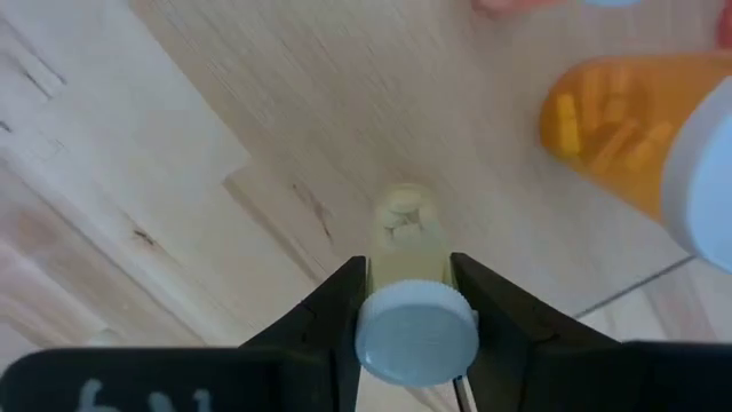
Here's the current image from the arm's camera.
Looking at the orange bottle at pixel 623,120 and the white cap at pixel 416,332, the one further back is the orange bottle.
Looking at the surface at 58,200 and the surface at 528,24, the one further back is the surface at 58,200.
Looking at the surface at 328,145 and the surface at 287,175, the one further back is the surface at 287,175.
